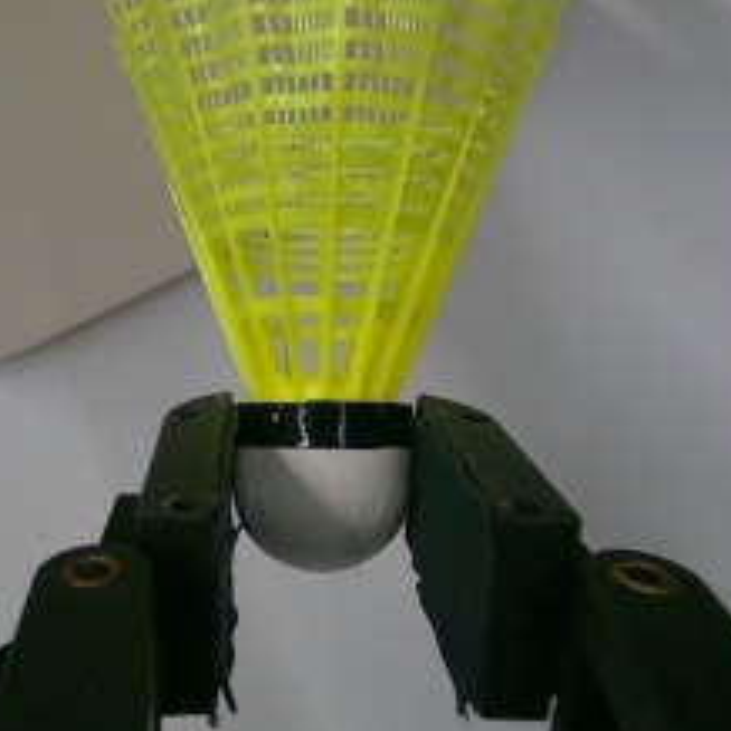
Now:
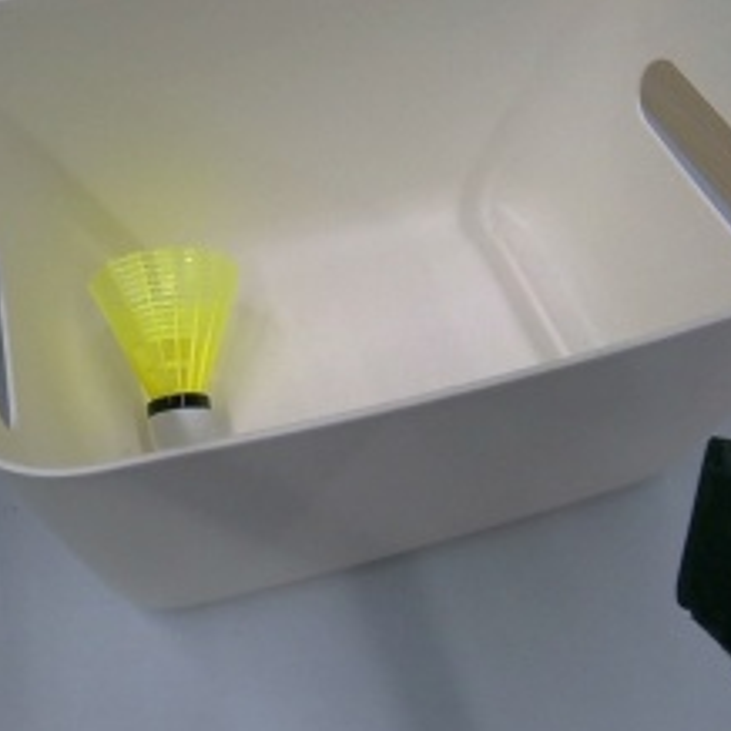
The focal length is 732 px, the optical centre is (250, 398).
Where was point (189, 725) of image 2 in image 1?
[40, 469]
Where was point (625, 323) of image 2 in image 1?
out of view
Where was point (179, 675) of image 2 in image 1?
[26, 427]
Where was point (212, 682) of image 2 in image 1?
[59, 425]
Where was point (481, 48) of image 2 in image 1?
out of view
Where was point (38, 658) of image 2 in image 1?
out of view
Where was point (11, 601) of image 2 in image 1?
out of view
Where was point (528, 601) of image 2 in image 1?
hidden
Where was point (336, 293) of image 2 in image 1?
hidden
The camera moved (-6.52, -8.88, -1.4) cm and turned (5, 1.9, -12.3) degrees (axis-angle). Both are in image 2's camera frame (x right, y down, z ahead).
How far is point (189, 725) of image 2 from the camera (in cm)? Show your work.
Same point in image 1: (40, 469)
Lens distortion: small
Without the rotation = (40, 469) rotated by (-5, -1.9, 12.3) degrees = (-6, 485)
Disparity in y = 485 - 725 = -240 px
Pixels from centre = 485 - 398 = 87 px
Depth = (focal length * move down - pixels from centre * move ahead) / disparity = (732 * (-8.88) - 87 * (-1.4)) / (-240) = (-6500.16 - (-121.8)) / (-240) = -6378.36 / (-240) = 26.6 cm
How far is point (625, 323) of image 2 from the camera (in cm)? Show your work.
Same point in image 1: out of view, so can't triangulate
Estimated depth ~ 31.0 cm
